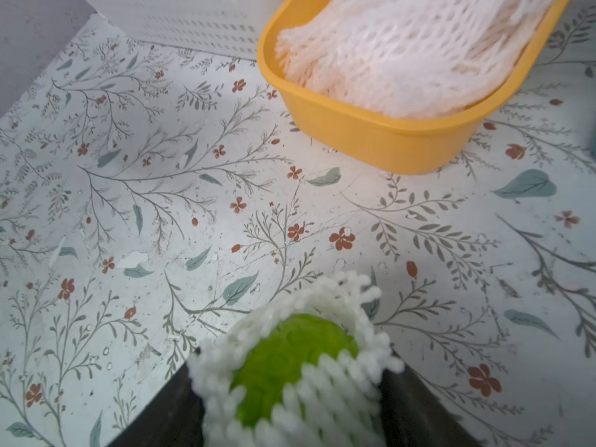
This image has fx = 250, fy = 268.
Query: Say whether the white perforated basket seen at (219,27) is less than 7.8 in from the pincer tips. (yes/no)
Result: no
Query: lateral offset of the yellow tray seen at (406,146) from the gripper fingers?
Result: My estimate is 6 cm to the right.
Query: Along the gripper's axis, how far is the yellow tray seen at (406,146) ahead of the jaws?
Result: 8 cm more.
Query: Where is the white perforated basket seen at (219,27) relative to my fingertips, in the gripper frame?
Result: Shift 7 cm to the left, 13 cm up and 23 cm forward.
